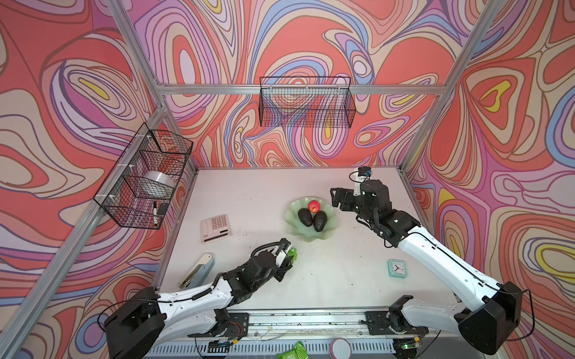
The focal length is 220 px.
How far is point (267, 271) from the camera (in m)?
0.63
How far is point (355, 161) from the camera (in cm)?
126.2
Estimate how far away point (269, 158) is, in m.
1.23
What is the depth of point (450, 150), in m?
0.91
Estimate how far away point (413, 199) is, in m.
1.16
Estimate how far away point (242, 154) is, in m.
1.21
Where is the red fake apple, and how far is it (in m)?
(314, 206), 0.983 m
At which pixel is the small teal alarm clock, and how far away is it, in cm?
(397, 268), 85.7 cm
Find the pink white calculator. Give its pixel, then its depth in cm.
(219, 228), 96.9 cm
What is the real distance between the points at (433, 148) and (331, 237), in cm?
65.0
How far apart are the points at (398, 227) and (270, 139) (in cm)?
79.2
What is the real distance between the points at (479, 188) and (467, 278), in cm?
50.6
